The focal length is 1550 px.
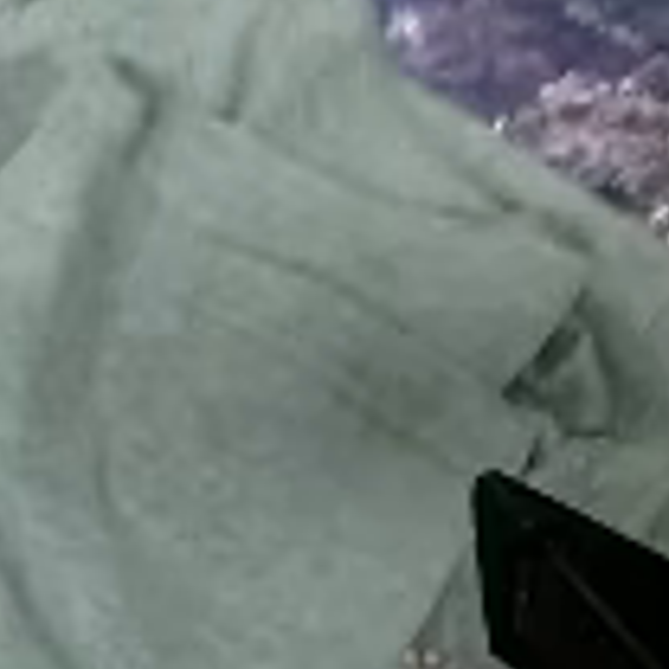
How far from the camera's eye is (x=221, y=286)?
42.4cm

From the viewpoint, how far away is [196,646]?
422mm

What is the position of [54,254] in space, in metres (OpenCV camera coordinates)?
(-0.074, -0.021, 0.404)

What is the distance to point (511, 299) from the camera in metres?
0.441

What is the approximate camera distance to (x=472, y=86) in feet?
1.525

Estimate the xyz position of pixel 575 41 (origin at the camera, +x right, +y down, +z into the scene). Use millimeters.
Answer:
(72, -88, 470)

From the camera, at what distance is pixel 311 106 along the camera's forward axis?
1.458ft

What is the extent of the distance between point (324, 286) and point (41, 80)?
3.92 inches

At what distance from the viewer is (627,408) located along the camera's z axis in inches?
17.56

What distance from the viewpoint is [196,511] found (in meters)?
0.428

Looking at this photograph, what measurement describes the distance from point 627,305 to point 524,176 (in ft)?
0.155

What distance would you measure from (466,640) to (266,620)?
5.7 centimetres

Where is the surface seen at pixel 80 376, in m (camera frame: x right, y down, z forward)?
(-0.068, 0.011, 0.410)

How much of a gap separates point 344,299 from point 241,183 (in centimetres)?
4.3

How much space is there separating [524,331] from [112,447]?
0.385 feet

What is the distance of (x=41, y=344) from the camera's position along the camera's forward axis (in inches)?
15.87

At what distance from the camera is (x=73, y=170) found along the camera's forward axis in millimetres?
408

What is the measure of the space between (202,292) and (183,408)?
1.26 inches
